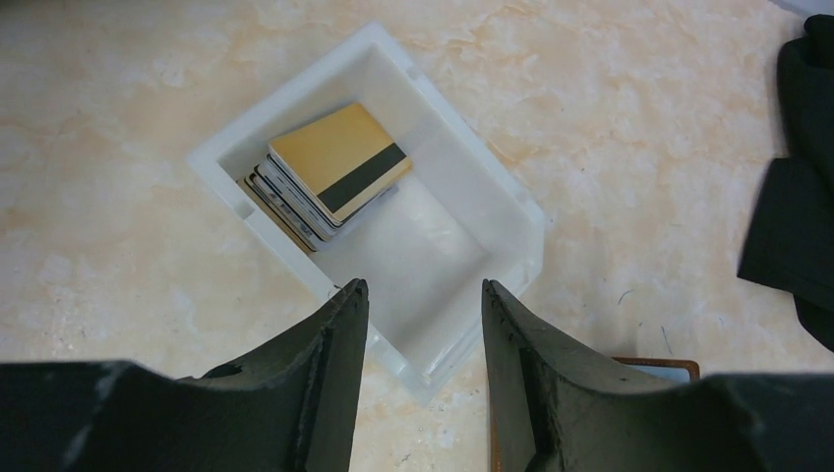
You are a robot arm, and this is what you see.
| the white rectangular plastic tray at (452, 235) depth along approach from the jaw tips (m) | 0.114 |
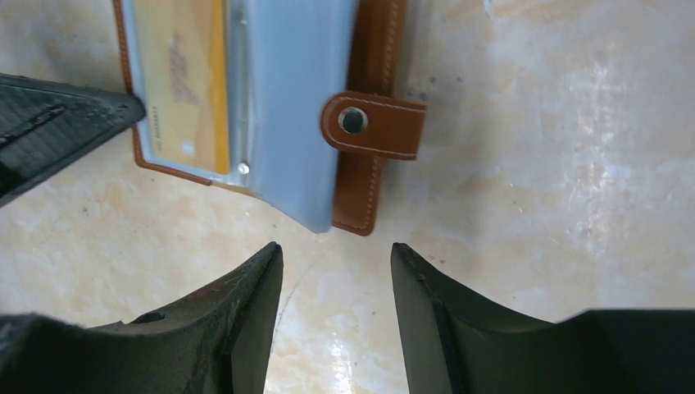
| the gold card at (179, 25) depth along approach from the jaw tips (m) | 0.091 |
